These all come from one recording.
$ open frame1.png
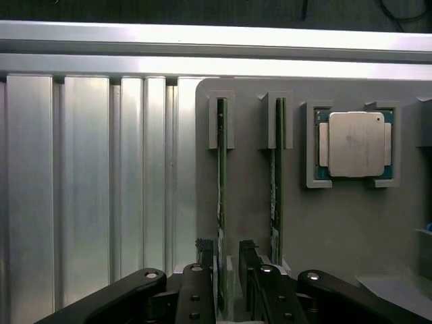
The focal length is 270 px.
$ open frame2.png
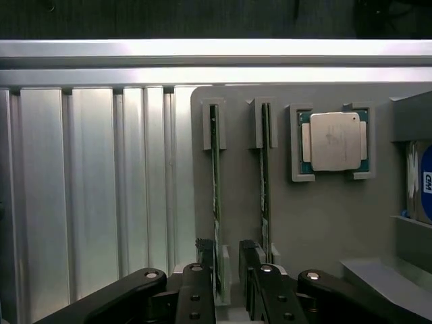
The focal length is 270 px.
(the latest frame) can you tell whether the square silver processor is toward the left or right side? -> right
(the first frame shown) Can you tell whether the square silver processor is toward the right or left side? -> right
